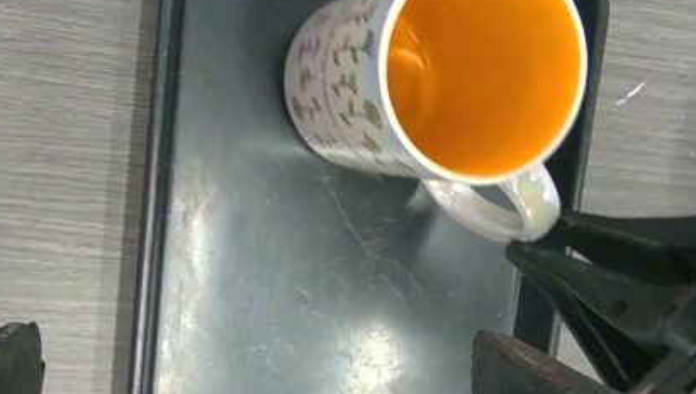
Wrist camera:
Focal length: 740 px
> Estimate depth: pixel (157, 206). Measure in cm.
~34.5 cm
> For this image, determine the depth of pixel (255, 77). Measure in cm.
~37.1 cm
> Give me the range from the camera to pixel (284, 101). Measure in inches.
~14.9 in
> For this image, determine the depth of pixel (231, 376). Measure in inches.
~14.9 in
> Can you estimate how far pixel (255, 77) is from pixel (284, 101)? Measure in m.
~0.019 m
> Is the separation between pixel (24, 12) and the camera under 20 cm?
Nope
